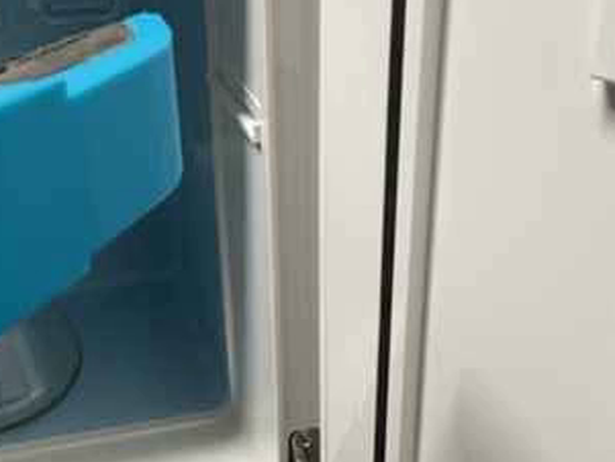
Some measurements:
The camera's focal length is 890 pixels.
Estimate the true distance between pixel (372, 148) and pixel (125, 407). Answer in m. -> 0.226
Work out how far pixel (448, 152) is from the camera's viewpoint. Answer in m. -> 0.231
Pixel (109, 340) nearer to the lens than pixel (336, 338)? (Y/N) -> N.
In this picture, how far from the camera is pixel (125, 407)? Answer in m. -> 0.416
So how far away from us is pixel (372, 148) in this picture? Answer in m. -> 0.244
